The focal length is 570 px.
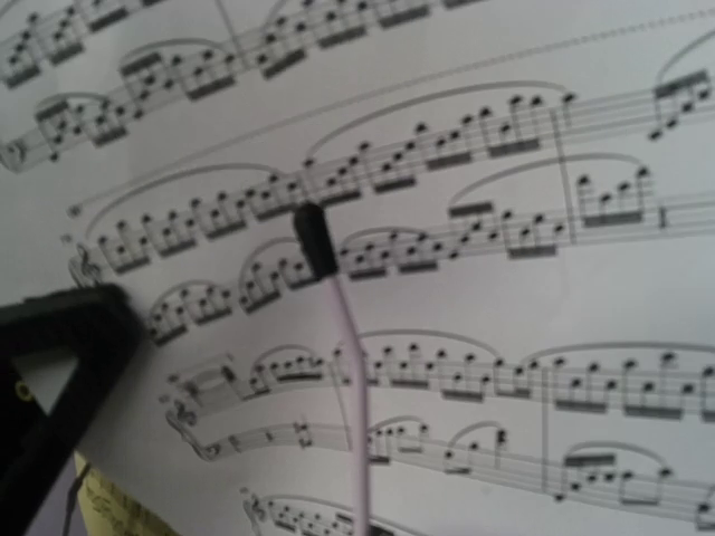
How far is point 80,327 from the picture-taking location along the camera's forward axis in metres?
0.12

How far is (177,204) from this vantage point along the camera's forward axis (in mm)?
115

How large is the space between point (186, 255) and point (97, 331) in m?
0.03

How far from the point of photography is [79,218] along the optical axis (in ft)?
0.39

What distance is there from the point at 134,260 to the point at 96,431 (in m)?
0.06

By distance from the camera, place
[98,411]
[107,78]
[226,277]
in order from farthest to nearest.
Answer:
[98,411], [226,277], [107,78]

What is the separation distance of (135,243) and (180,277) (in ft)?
0.04

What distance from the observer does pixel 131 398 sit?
139 mm

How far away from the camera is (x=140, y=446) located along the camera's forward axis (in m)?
0.15

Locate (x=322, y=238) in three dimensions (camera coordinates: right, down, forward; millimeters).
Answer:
(-6, -6, 106)

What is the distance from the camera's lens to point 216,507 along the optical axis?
0.16 metres

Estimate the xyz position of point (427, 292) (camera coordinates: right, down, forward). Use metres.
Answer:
(0.014, 0.004, 0.107)

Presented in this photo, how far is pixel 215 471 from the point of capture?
0.500ft

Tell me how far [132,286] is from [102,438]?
2.18 inches

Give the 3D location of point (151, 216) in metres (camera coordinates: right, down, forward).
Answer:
(-0.042, -0.011, 0.116)

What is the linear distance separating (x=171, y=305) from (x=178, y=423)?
37 millimetres

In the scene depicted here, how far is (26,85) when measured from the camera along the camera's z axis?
103 mm

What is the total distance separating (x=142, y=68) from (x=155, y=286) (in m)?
0.05

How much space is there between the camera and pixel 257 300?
0.13m

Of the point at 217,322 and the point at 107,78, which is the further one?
the point at 217,322

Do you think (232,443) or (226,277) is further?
(232,443)

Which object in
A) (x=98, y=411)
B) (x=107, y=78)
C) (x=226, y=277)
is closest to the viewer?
(x=107, y=78)

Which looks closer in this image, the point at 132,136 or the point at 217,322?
the point at 132,136
